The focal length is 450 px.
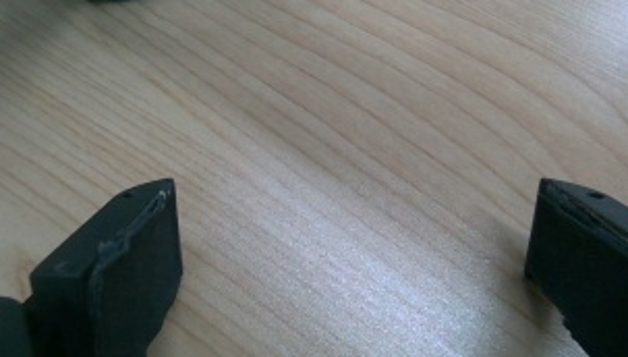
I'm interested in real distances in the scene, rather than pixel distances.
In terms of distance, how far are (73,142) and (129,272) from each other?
0.07m

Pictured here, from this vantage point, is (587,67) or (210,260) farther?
(587,67)

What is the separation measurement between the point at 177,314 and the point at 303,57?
80 mm

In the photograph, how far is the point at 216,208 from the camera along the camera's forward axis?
0.11m

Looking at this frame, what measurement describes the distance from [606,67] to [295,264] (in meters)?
0.11

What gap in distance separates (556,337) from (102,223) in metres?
0.09

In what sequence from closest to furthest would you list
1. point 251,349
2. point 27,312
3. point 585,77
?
point 27,312 < point 251,349 < point 585,77

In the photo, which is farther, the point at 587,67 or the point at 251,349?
the point at 587,67

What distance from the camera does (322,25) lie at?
0.14m

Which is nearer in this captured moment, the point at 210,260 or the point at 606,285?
the point at 606,285

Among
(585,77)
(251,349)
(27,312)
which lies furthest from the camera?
(585,77)

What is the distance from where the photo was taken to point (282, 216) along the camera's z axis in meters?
0.11

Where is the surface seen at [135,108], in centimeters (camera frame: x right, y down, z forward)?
(-5.0, -1.9, 12.6)

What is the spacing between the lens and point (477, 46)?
0.14 metres

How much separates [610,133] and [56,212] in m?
0.15

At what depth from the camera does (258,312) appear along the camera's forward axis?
10.0cm

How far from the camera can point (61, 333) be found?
0.191ft

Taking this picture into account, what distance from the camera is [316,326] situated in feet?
0.32

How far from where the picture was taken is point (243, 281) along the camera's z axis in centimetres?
10.3

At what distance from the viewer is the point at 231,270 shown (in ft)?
0.34

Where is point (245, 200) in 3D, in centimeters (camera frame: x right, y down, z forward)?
(-1.7, 0.5, 11.2)

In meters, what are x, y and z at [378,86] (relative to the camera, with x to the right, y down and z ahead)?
(0.018, -0.026, 0.129)

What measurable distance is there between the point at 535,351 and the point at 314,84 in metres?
0.09
